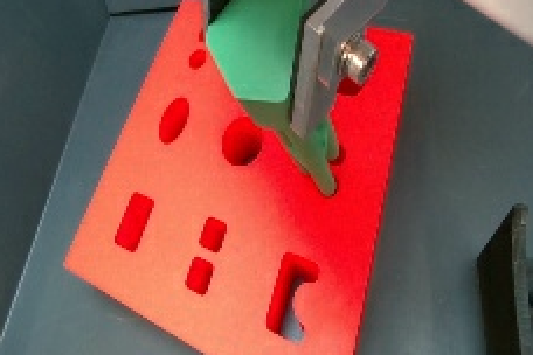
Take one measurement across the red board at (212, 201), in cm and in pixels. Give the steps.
Actual span ≈ 23.0 cm
Edge pixels: (100, 180), (376, 232)
Span in the image = √((376 − 100)² + (232 − 180)²) = 281 px
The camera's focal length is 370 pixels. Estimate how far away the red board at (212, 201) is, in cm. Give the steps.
Depth = focal length × actual span / span in the image = 370 × 23.0 / 281 = 30.3 cm
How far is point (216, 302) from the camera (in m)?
0.26
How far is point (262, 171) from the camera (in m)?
0.29
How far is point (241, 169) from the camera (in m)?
0.29
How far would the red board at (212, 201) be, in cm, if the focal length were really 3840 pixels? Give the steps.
Depth = focal length × actual span / span in the image = 3840 × 23.0 / 281 = 314.3 cm
